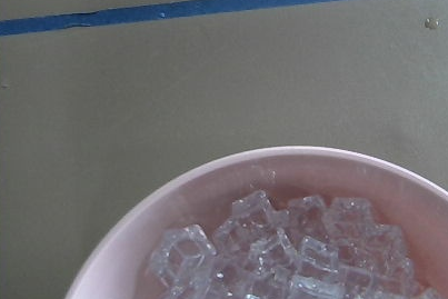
the ice near (185, 248) aperture needed	32mm
